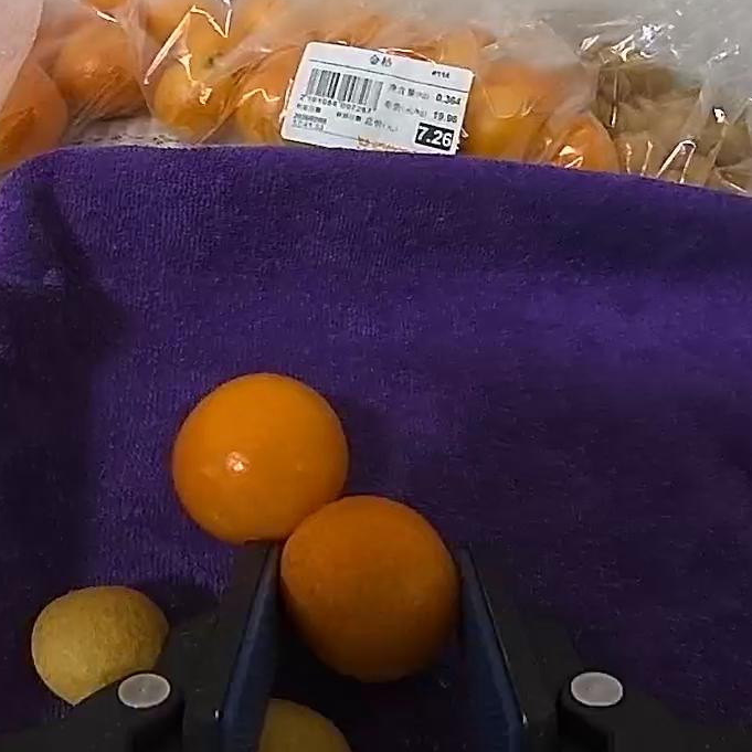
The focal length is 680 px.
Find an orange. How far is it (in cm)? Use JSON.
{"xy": [369, 581], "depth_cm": 10.3}
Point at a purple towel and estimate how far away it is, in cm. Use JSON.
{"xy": [627, 387], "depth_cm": 17.5}
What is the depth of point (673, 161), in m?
0.22
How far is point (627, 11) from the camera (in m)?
0.23
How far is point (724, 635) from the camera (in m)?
0.14
